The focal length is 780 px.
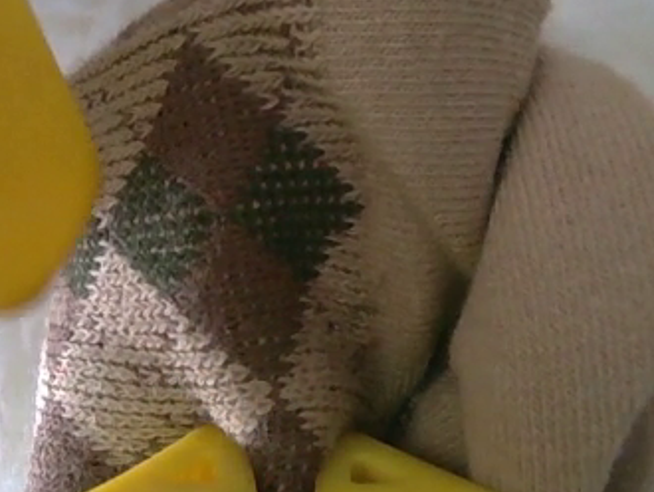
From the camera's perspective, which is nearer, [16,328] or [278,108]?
[278,108]

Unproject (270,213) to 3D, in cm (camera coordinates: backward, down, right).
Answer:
(-8.0, -0.3, -0.6)

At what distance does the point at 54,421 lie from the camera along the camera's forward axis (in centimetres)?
9.4

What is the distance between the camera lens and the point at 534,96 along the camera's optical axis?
86 millimetres

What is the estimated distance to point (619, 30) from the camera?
11.1cm

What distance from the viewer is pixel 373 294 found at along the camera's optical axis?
8.2cm

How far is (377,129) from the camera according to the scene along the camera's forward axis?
0.260 feet

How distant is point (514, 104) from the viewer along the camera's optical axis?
84mm

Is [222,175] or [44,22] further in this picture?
[44,22]

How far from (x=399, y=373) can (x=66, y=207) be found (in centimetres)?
3.9

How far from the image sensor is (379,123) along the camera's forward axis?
0.079 meters

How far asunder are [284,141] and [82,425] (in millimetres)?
42

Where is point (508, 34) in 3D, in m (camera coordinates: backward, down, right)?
(-0.081, -0.022, 0.019)

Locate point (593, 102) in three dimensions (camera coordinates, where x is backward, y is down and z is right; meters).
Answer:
(-0.084, -0.015, 0.028)

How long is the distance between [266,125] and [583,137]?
0.109ft

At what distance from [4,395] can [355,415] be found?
0.099 meters

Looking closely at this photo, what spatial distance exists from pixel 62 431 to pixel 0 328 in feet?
0.253

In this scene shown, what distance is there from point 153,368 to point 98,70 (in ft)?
0.111

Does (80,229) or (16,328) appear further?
(16,328)

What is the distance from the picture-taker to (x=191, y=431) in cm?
8.7

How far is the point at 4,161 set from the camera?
0.059 meters
